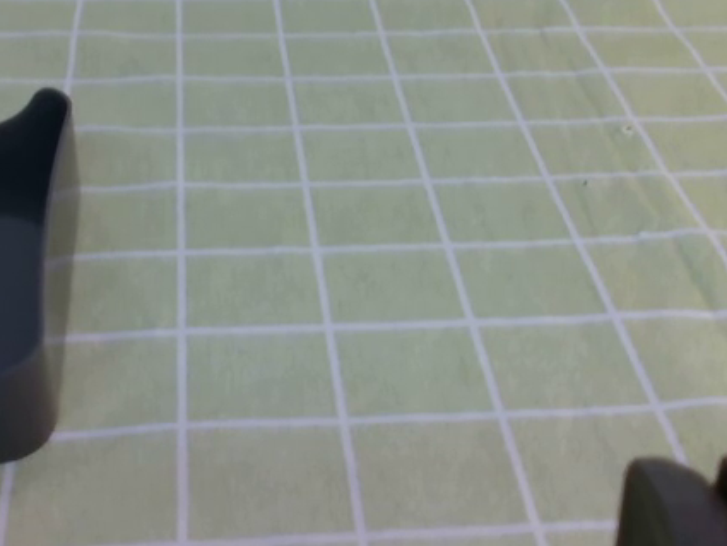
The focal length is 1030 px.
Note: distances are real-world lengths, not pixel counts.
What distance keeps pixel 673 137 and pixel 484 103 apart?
0.279ft

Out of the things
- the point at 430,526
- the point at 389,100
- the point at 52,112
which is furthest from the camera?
the point at 389,100

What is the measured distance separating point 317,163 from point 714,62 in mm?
228

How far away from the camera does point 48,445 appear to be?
12.27 inches

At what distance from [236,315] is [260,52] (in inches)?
7.27

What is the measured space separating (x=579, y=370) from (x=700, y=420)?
4.1 centimetres

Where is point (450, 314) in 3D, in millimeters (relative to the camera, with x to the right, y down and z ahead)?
(31, 15, 377)

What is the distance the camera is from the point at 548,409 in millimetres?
347

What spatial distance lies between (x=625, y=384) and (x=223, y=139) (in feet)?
0.638

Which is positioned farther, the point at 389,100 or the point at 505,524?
the point at 389,100

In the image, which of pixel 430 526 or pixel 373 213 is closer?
pixel 430 526

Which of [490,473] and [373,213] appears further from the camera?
[373,213]

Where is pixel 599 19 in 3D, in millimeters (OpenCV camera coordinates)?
(125, -135, 561)

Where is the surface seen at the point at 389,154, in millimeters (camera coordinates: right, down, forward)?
(11, -51, 447)

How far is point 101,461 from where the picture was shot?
310 mm

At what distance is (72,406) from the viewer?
324 millimetres

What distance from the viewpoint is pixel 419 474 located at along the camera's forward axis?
321 mm

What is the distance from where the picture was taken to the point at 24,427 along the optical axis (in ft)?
0.986

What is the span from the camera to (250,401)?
1.097ft

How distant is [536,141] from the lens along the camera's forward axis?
0.468 metres

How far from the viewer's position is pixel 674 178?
457 millimetres

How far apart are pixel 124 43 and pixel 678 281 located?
0.902 ft

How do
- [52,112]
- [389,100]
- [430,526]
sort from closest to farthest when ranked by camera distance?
[430,526] < [52,112] < [389,100]
